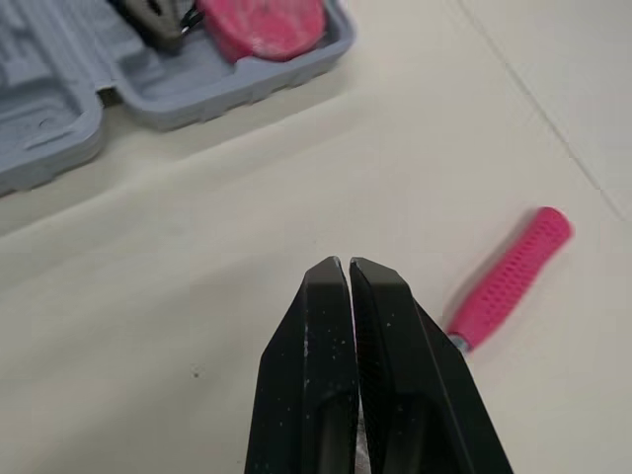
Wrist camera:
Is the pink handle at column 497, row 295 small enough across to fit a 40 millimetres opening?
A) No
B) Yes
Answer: B
